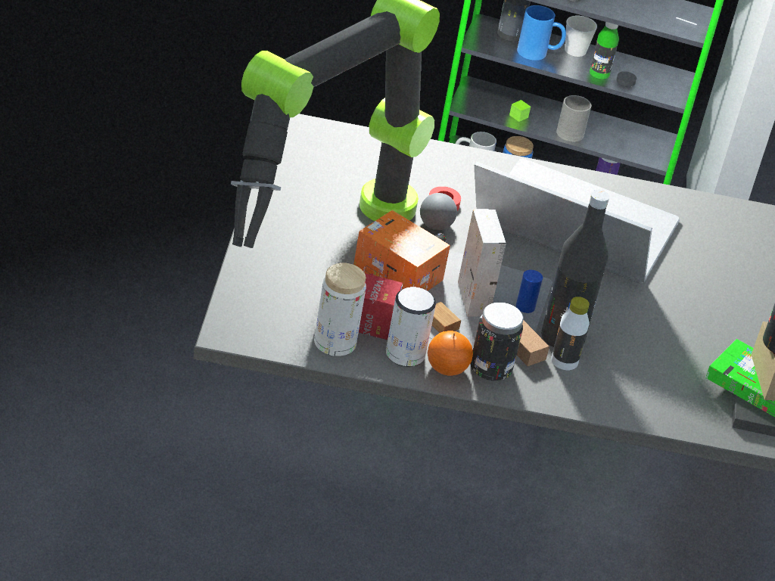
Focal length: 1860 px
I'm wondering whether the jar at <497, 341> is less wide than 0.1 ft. no
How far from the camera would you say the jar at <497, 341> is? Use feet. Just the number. 9.8
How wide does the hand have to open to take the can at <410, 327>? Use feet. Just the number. 0.2
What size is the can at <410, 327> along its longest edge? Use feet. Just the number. 0.4
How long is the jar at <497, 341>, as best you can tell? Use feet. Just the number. 0.4
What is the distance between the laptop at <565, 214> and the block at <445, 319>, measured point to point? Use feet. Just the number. 0.9
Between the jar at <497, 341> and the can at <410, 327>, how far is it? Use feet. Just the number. 0.5
